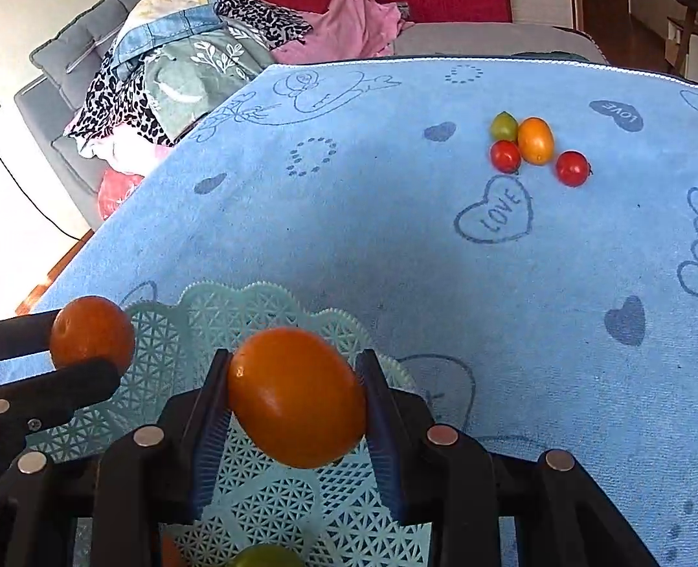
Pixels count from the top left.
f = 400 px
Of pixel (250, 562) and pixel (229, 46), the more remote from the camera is pixel (229, 46).
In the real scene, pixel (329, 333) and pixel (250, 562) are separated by 0.11 metres, point to point.
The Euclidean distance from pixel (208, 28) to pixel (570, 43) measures 1.63 metres.
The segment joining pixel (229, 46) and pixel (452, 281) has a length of 1.05 metres.
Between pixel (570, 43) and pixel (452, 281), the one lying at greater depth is pixel (570, 43).
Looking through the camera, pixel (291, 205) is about 0.33 metres away.
